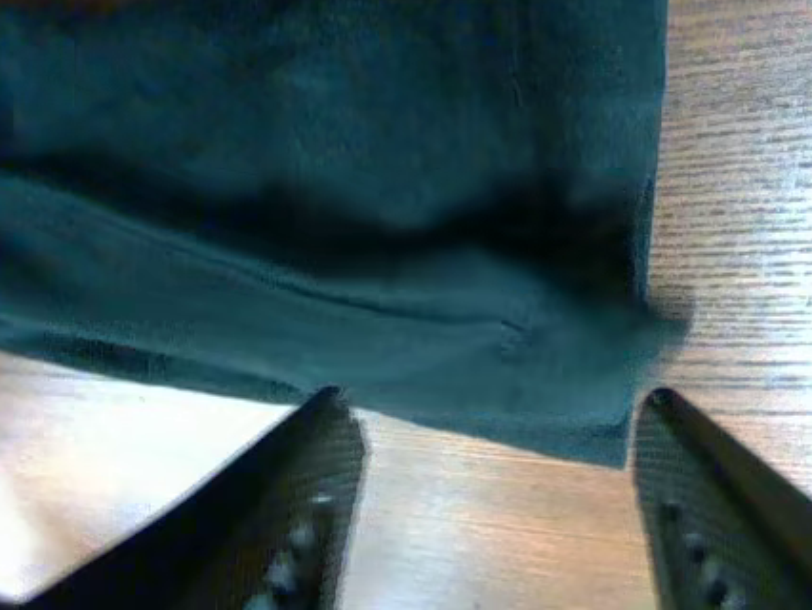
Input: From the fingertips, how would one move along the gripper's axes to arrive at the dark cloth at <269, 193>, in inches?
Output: 2.1 to the left, then 1.0 up, then 2.7 forward
